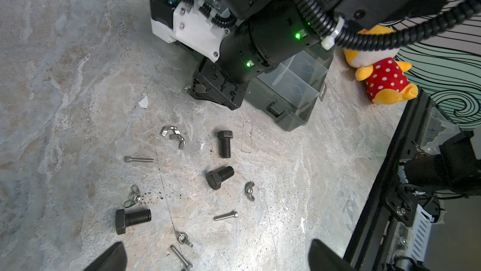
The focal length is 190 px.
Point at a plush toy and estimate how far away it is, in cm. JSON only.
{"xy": [390, 88], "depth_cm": 42.2}
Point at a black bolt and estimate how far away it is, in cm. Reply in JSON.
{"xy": [126, 219], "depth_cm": 23.3}
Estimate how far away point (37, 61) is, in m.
0.278
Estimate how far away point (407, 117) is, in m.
0.492
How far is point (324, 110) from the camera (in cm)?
41.5
